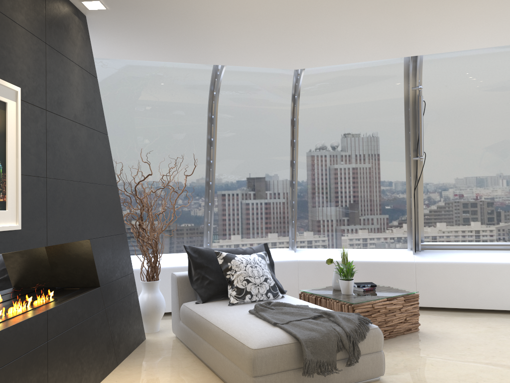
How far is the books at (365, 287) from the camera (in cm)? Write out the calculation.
Opposite edges: (353, 286), (376, 286)
Actual size ≈ 25.9 cm
Size in pixels = 376 − 353 = 23 px
Focal length ≈ 440 px
Depth = focal length × actual size ÷ size in pixels = 440 × 25.9 ÷ 23 = 495.5 cm
